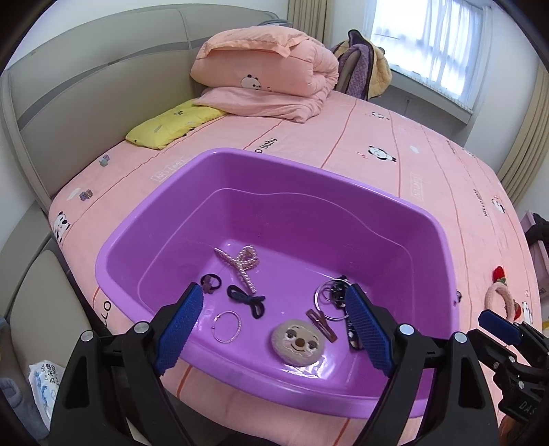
What's the length of the vector from the point at [247, 242] to the point at [407, 305], in centimeters? Just the number.

29.8

Which is nearer to the camera, would you say: the point at [253, 200] or the point at [247, 242]?

point at [253, 200]

Where along the depth axis is the point at [312, 130], counting from the camera, in centimeters? Just the number.

77.7

What is the direct line distance between the point at [253, 200] and the point at [132, 164], in centimeters? Just the number.

53.4

If you measured from the camera, would the point at [132, 164] or the point at [409, 255] be closer?

point at [409, 255]

Which object, the point at [407, 305] or the point at [207, 139], has more distance to the camera?

point at [207, 139]

